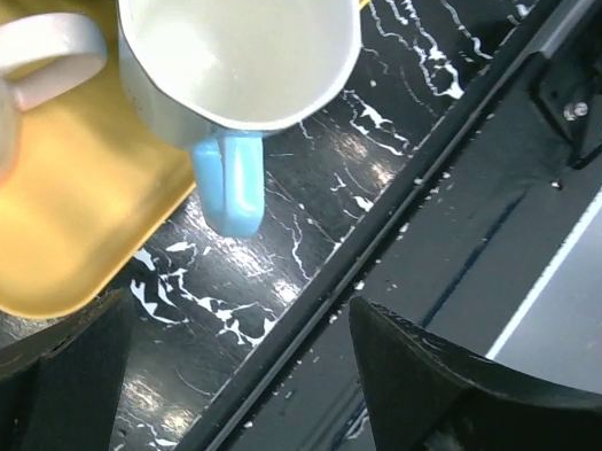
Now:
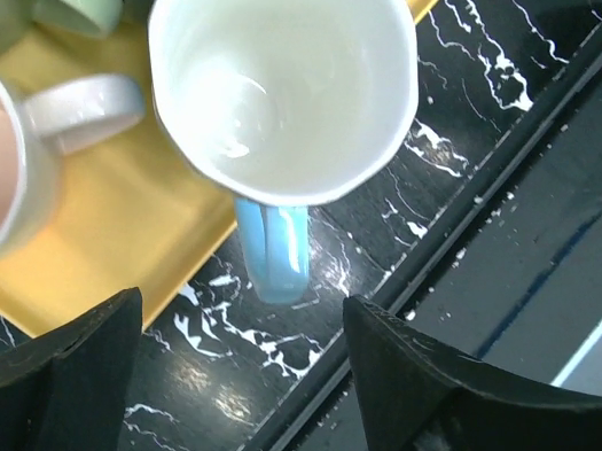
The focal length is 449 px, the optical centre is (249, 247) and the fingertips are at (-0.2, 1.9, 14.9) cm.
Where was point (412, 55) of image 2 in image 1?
[355, 9]
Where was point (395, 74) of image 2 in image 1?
[339, 25]
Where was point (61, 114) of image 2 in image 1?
[23, 48]
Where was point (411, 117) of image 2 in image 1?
[353, 62]
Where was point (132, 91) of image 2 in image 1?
[95, 33]
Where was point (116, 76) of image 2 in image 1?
[80, 16]
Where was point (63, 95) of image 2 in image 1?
[26, 29]
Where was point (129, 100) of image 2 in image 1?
[93, 40]
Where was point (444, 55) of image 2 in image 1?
[384, 44]
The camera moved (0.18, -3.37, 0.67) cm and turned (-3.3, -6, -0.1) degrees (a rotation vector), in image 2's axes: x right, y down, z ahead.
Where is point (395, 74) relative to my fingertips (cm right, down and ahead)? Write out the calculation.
Same point in image 1: (339, 25)
Lens distortion: small
Corrected for the turn = (339, 25) rotated by (3.3, 6, 0.1) degrees = (393, -15)
Disparity in y = -15 - 74 = -89 px
Pixels from centre = -15 - 247 = -262 px
Depth = (focal length × move down - pixels from centre × move ahead) / disparity = (449 × (-3.37) - (-262) × 0.67) / (-89) = (-1513.13 - (-175.54)) / (-89) = -1337.59 / (-89) = 15.0 cm
Right of the camera = (x - centre x) × depth / focal length = (395 - 249) × 15.0 / 449 = 4.9 cm
Down from the camera = (y - centre y) × depth / focal length = (74 - 247) × 15.0 / 449 = -5.8 cm
From the fingertips = (right, down, depth) - fingertips = (4.9, -5.8, 15.0) - (-0.2, 1.9, 14.9) = (5.1, -7.7, 0.1) cm
Would closing now pinch that exact spot? no
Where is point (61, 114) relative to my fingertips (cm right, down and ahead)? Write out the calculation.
Same point in image 1: (23, 48)
Lens distortion: small
Corrected for the turn = (23, 48) rotated by (3.3, 6, 0.1) degrees = (74, 26)
Disparity in y = 26 - 114 = -88 px
Pixels from centre = 26 - 247 = -221 px
Depth = (focal length × move down - pixels from centre × move ahead) / disparity = (449 × (-3.37) - (-221) × 0.67) / (-88) = (-1513.13 - (-148.07)) / (-88) = -1365.06 / (-88) = 15.5 cm
Right of the camera = (x - centre x) × depth / focal length = (61 - 249) × 15.5 / 449 = -6.5 cm
Down from the camera = (y - centre y) × depth / focal length = (114 - 247) × 15.5 / 449 = -4.6 cm
From the fingertips = (right, down, depth) - fingertips = (-6.5, -4.6, 15.5) - (-0.2, 1.9, 14.9) = (-6.3, -6.5, 0.6) cm
Would closing now pinch that exact spot? no
